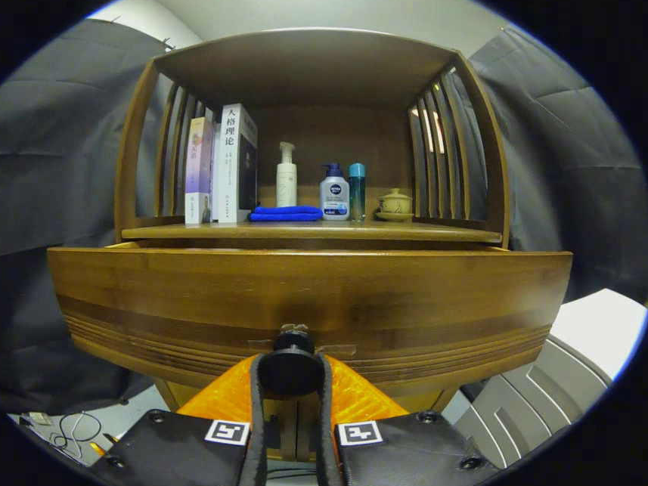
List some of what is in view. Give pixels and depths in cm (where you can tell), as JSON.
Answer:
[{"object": "small lidded pot", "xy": [394, 202], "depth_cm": 53.8}, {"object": "wooden cabinet", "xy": [311, 61]}, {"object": "countertop", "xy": [412, 233], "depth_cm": 28.2}, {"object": "folded blue cloth", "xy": [285, 216], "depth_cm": 45.9}]

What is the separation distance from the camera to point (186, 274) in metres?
0.149

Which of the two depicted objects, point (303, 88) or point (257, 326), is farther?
point (303, 88)

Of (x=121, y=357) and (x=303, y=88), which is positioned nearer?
(x=121, y=357)

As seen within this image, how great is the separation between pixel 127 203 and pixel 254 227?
21.5 cm

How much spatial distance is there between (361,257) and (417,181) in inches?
20.85

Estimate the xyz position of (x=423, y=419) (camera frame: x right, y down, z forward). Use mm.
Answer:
(38, 71, 61)

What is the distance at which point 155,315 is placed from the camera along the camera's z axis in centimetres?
14.7

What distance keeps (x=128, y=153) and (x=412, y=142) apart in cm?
64.8

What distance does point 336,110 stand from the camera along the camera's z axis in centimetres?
60.0

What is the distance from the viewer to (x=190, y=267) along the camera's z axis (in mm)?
149

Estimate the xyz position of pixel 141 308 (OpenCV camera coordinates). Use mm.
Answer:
(-139, 56, 146)

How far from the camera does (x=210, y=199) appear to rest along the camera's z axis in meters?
0.451

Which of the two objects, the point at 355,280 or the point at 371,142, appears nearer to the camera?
the point at 355,280

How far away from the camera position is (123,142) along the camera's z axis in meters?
0.249

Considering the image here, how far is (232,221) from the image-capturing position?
1.374 ft

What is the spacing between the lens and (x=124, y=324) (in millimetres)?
143

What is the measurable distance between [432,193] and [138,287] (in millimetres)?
562
